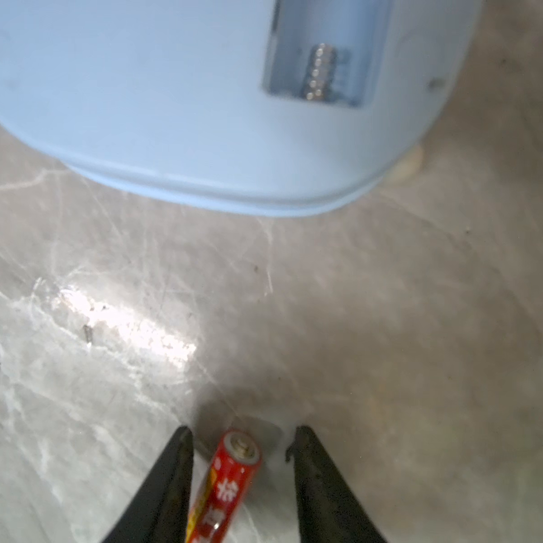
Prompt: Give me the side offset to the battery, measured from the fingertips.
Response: 0.3 cm to the left

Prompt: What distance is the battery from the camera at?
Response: around 9.1 cm

